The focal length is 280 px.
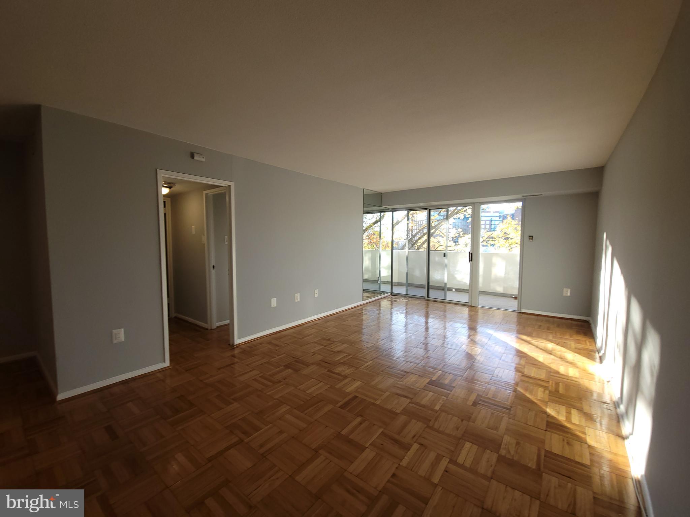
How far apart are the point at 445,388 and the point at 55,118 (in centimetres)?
380

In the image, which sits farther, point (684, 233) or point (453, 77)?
point (453, 77)

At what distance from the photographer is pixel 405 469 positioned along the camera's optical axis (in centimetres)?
160

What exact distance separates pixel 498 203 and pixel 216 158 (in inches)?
185

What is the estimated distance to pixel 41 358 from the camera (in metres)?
2.90

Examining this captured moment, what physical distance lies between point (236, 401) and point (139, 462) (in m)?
0.70

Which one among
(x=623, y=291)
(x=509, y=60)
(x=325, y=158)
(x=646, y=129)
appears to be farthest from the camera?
(x=325, y=158)

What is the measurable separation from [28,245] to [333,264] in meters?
3.73

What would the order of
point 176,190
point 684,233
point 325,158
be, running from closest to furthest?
point 684,233 → point 325,158 → point 176,190

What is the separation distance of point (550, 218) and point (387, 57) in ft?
14.4

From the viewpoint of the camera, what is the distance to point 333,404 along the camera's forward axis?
2219 mm

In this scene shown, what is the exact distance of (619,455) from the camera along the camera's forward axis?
1709 millimetres

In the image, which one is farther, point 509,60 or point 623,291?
point 623,291

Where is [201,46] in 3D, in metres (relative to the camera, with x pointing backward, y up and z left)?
(-1.46, 1.10, 0.74)

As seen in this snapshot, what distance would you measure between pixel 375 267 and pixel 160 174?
4.60 metres

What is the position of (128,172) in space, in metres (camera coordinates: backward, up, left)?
(-2.54, 0.78, 1.95)

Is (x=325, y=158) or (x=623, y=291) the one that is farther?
(x=325, y=158)

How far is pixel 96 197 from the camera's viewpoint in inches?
93.6

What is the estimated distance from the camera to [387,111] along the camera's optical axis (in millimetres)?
2211

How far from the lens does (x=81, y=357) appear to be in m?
2.35

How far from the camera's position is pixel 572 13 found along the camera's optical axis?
1249 millimetres

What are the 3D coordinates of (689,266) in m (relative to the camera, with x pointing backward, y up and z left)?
(-1.08, -0.03, -1.32)

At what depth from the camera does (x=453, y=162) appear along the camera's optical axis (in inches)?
146
